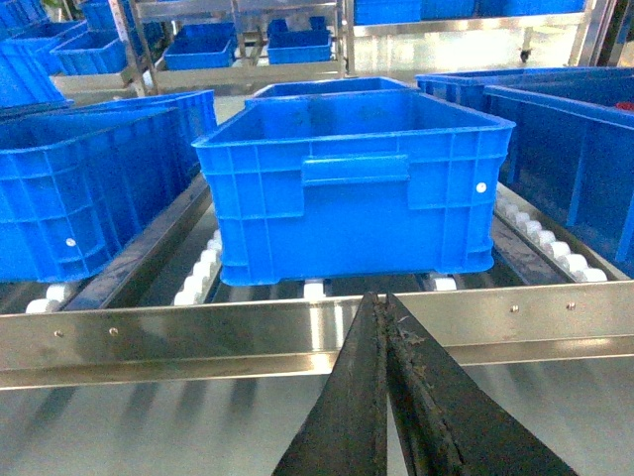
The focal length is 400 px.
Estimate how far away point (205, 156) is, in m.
0.39
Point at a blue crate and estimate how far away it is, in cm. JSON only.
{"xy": [355, 183], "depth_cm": 40.1}
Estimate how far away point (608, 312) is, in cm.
41.0
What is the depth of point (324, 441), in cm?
6.5
